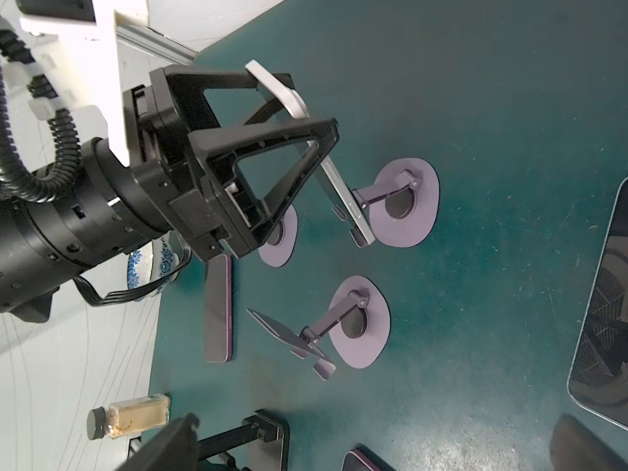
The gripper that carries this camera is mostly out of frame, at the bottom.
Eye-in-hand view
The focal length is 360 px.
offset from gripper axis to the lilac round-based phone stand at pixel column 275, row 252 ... left by 129mm, then down by 151mm
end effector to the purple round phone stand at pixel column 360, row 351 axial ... 220mm
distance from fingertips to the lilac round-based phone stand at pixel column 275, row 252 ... 414mm
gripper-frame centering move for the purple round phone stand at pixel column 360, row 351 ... left by 9mm, then down by 179mm
